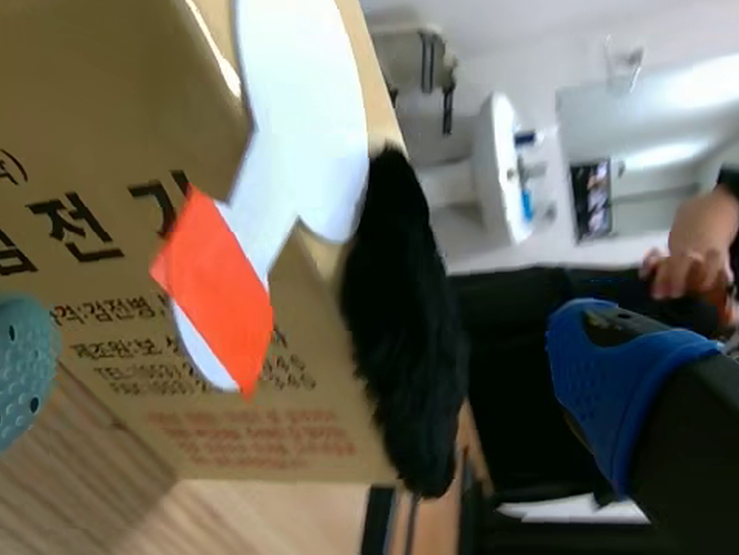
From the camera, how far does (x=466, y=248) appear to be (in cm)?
239.7

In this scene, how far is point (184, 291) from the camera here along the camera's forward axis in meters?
0.089

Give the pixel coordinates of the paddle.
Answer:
(292,122)

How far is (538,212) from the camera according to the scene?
2.451m

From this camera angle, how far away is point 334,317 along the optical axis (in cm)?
14.9

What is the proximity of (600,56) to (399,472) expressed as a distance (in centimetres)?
246.0

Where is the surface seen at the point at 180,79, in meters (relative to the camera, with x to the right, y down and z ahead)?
(-0.034, -0.035, 0.108)

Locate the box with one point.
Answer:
(37, 169)

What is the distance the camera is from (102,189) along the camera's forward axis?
129mm

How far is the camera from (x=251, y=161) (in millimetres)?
115

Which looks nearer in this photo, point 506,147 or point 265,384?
point 265,384

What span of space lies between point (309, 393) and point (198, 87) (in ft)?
0.310

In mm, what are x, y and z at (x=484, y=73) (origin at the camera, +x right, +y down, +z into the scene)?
(458, -813, 2448)

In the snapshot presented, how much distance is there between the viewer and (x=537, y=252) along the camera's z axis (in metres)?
2.462

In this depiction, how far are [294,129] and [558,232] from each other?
2.427 metres

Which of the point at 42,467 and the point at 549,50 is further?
the point at 549,50

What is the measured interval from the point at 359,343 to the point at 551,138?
8.003 feet

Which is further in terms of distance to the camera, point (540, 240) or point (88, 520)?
point (540, 240)

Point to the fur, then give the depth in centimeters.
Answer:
(402, 320), 16.5 centimeters

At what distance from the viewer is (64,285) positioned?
156 mm
